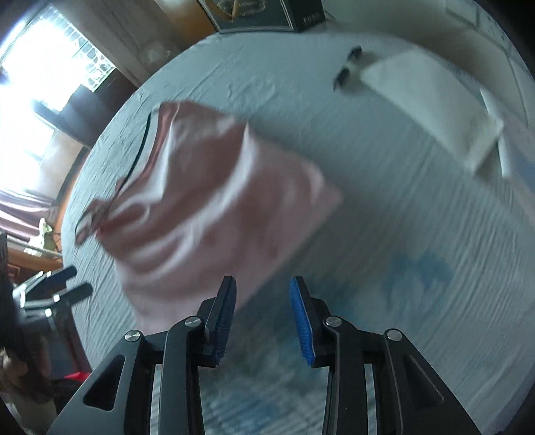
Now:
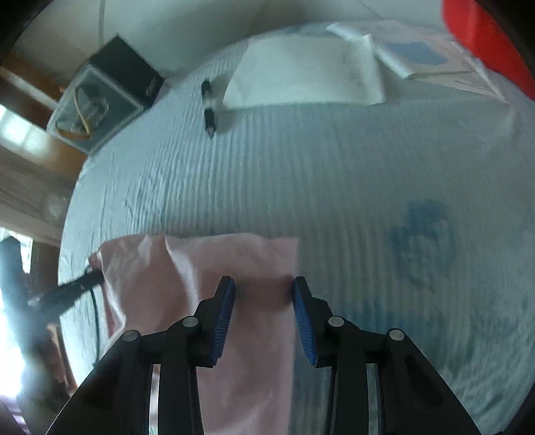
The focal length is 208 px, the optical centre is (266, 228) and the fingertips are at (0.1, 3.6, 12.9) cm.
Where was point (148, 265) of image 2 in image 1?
[220, 138]
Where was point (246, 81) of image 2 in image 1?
[390, 72]
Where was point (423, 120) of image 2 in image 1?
[489, 215]
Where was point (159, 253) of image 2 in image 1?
[235, 136]
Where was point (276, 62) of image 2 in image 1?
[421, 79]
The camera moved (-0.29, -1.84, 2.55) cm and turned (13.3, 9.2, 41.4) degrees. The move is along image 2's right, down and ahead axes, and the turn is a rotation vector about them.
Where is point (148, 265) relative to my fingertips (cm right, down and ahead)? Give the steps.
Match in image 1: (220, 138)
Lens distortion: too large to triangulate
Estimated depth ≈ 16.3 cm
Right of the camera ≈ -10.6 cm
Down from the camera ≈ 3.3 cm
From the fingertips = (right, down, depth) - fingertips = (-10.6, 3.3, 16.3) - (0.1, 3.6, 12.9) = (-10.7, -0.3, 3.4) cm
Would closing now pinch that exact spot? no
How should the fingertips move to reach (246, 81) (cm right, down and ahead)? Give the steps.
Match in image 1: (390, 72)
Lens distortion: too large to triangulate
Estimated depth ≈ 20.4 cm
Right of the camera ≈ -2.3 cm
Down from the camera ≈ -17.8 cm
From the fingertips = (right, down, depth) - fingertips = (-2.3, -17.8, 20.4) - (0.1, 3.6, 12.9) = (-2.4, -21.4, 7.5) cm
Would closing now pinch that exact spot? no
